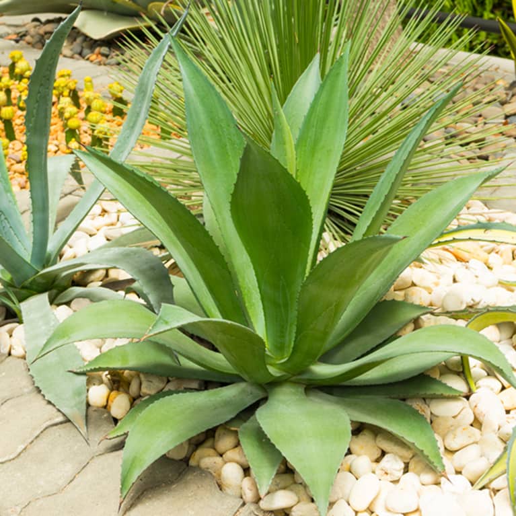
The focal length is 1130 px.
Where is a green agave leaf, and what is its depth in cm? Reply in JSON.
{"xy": [219, 172], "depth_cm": 178.6}
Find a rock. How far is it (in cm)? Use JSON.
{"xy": [278, 500], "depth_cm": 165.1}
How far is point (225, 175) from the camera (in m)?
1.789
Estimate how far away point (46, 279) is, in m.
2.083
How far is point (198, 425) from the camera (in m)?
1.679
